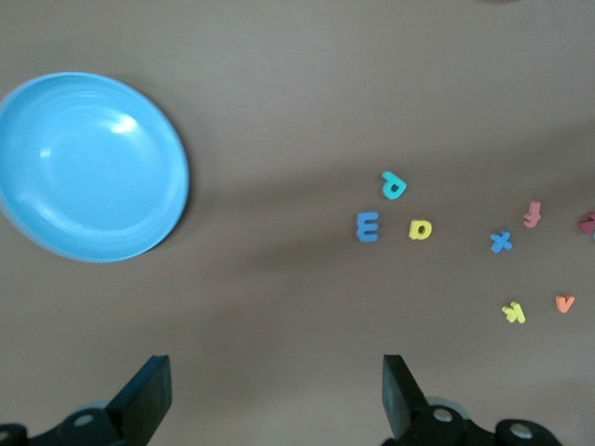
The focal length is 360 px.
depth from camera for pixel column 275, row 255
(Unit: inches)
17.4
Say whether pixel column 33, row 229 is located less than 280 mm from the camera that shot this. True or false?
False.
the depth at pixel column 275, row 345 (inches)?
18.7
